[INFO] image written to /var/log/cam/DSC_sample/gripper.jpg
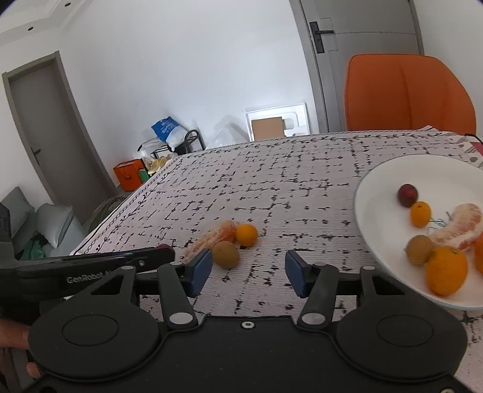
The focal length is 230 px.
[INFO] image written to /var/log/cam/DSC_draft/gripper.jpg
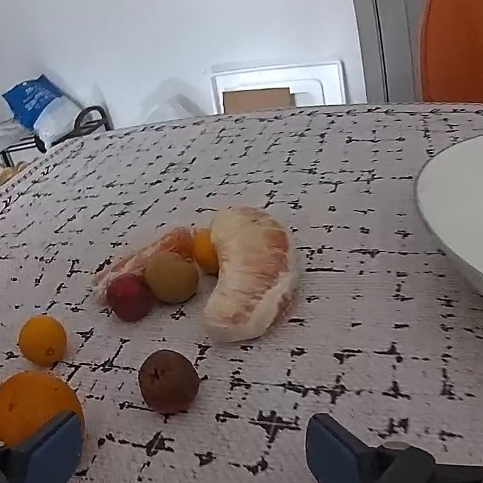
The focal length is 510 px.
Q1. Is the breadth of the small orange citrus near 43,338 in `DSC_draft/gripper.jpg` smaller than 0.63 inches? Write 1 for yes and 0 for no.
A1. 0

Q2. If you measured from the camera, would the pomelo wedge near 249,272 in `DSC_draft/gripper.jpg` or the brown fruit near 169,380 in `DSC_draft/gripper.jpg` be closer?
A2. The brown fruit.

